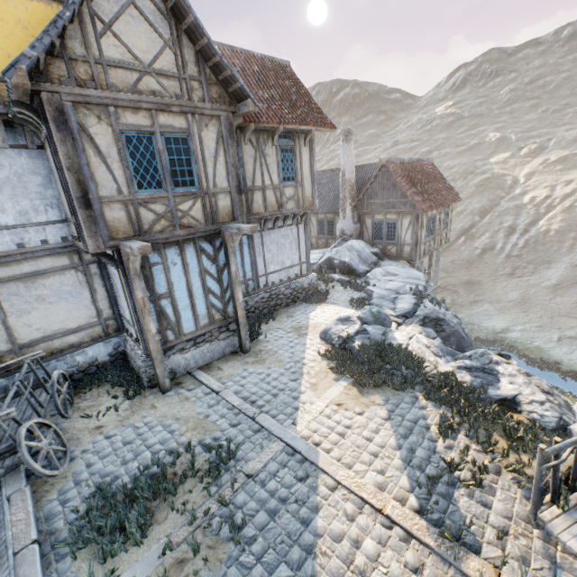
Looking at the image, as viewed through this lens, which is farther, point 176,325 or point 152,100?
point 176,325

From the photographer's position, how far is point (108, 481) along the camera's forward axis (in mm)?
5438

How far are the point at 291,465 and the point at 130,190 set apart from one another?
6768 mm

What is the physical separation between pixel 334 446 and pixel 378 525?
1.51 m

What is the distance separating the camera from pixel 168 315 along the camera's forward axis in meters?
7.95

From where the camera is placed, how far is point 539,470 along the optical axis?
336 cm

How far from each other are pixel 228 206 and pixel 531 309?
32.8m

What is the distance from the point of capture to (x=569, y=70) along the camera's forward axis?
75000 millimetres

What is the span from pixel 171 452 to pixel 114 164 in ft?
20.2

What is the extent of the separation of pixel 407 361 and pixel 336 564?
5012 mm

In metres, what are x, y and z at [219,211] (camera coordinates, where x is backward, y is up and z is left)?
(-8.17, 2.18, 1.95)

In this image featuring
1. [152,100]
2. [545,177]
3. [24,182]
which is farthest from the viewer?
[545,177]

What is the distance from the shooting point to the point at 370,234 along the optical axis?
19.4 meters

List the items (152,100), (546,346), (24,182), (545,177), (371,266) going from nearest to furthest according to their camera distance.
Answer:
1. (152,100)
2. (24,182)
3. (371,266)
4. (546,346)
5. (545,177)

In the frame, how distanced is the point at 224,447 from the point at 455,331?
329 inches

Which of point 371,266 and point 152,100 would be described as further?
point 371,266

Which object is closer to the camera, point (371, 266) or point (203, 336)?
point (203, 336)

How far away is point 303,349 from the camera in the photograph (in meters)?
9.30

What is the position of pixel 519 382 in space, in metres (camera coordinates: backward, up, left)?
(-6.54, -2.14, -5.24)

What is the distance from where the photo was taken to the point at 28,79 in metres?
4.80

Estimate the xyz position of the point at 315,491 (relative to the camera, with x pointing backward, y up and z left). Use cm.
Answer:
(-493, -347, -45)

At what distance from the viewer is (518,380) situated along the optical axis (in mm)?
6590

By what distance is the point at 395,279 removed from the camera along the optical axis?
555 inches
